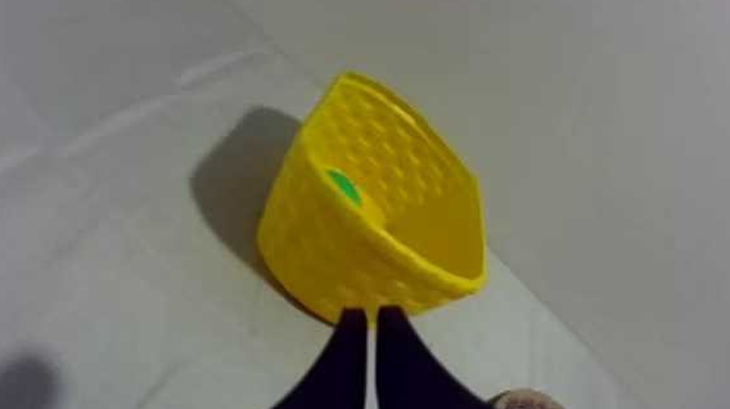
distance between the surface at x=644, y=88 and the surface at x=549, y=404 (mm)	443
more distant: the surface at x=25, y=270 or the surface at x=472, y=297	surface at x=472, y=297
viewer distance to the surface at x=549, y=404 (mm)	570
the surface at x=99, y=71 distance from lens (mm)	386
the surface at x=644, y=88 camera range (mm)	593
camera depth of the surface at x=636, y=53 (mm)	577
